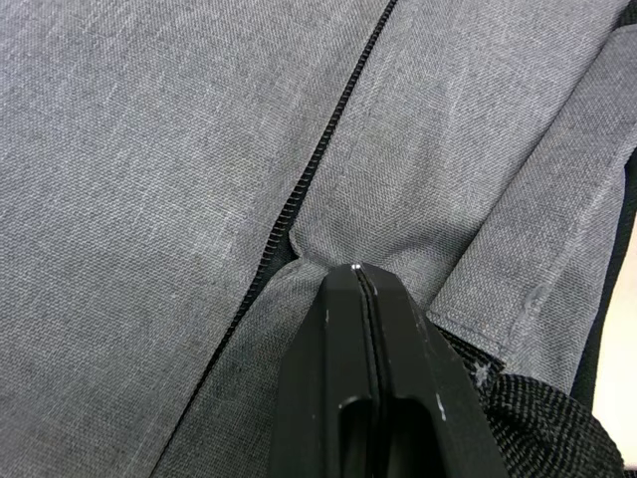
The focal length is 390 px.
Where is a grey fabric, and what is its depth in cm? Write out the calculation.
Position in the image: (430, 164)
Opposite edges: (307, 198), (582, 341)
Apparent size = sqrt((582 - 307)**2 + (341 - 198)**2) = 310 px
Real size ~ 7.8 cm
Distance from the camera = focal length * real size / apparent size = 390 * 7.8 / 310 = 9.8 cm
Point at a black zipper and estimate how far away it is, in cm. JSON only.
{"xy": [280, 231], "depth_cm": 9.8}
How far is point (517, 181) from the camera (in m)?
0.105
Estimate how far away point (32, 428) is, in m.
0.075
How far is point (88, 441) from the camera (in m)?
0.076
